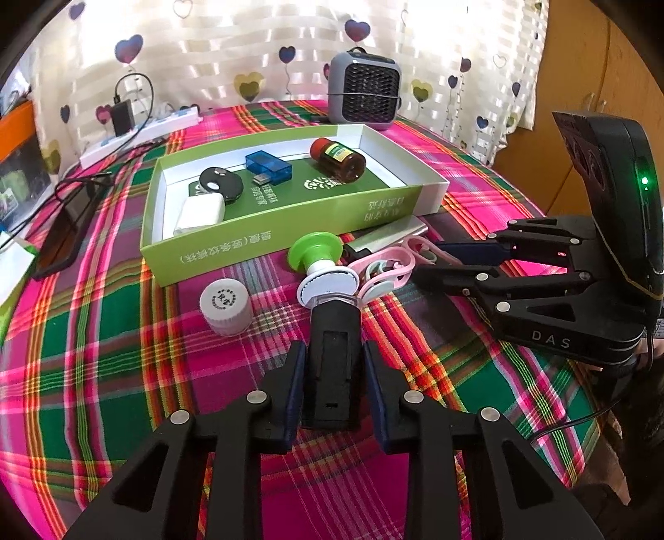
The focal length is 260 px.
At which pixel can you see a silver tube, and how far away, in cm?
(390,237), 17.9 cm

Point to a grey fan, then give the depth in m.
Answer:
(365, 94), 0.303 m

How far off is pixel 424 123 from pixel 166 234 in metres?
0.795

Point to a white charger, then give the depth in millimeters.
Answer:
(199, 214), 156 millimeters

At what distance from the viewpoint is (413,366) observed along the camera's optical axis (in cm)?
12.9

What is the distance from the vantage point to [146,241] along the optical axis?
0.125m

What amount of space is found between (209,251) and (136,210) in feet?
0.464

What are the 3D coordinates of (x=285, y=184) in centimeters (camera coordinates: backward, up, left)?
(-22.3, 9.0, 4.2)

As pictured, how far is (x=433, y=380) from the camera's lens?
0.404 feet

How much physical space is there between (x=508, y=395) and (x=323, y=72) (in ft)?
2.208

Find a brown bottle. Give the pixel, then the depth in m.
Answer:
(337, 159), 0.215 m

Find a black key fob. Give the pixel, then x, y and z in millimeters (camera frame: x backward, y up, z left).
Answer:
(220, 184), at (-187, 81, 92)

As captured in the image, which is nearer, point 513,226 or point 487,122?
point 513,226

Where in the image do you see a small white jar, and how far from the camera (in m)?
(226, 306), 0.120 m

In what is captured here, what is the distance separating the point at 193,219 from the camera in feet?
0.499

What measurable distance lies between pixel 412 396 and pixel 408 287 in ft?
0.318

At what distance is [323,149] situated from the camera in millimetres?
226

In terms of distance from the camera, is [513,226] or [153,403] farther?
[513,226]

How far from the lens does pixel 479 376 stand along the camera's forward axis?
0.413 feet

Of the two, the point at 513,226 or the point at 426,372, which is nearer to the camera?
the point at 426,372

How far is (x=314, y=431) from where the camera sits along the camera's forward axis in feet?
0.340

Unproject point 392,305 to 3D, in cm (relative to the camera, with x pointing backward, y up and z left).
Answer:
(-15.3, -1.4, -3.8)

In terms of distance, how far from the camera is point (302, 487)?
8.6 cm
